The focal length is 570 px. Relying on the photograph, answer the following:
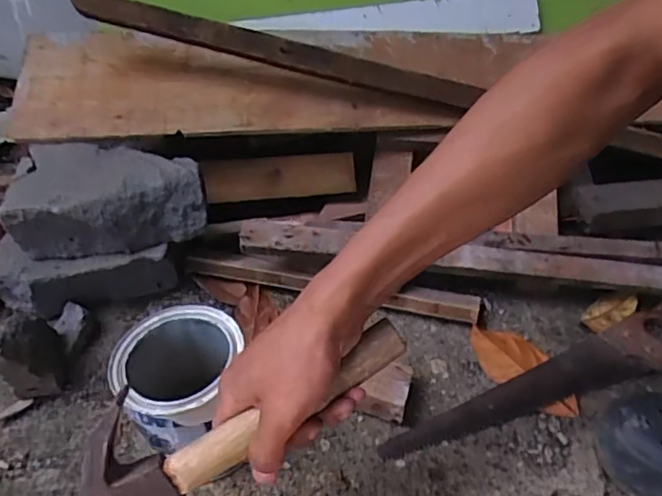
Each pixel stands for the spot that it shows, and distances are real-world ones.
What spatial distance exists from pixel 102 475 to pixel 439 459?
328mm

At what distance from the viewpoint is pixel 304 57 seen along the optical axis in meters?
0.675

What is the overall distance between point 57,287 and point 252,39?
0.347 metres

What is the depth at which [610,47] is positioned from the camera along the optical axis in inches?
12.46

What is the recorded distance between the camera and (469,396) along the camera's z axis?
0.607 m

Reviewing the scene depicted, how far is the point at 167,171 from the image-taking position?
2.076 feet

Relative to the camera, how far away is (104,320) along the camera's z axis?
0.685m

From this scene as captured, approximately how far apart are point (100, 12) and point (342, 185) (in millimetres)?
335

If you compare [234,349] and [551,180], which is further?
[234,349]

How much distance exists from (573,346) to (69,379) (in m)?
0.553

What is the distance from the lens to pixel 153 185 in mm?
625

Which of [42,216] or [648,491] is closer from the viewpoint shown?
[648,491]

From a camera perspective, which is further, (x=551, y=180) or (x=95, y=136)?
(x=95, y=136)

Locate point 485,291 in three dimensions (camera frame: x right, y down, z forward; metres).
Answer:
(0.195, 0.055, 0.709)

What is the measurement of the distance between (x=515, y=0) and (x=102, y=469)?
0.820m

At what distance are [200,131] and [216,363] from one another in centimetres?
27.5

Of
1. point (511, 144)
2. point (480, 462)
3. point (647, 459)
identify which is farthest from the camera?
point (480, 462)

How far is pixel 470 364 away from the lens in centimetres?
64.2

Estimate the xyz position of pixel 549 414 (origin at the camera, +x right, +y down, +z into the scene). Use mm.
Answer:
(233, 177, 594)

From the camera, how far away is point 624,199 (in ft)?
2.351

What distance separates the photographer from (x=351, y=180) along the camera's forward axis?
74.5 centimetres

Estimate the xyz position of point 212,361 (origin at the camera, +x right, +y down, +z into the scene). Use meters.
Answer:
(-0.115, 0.111, 0.576)

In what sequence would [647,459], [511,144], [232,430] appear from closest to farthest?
1. [511,144]
2. [232,430]
3. [647,459]
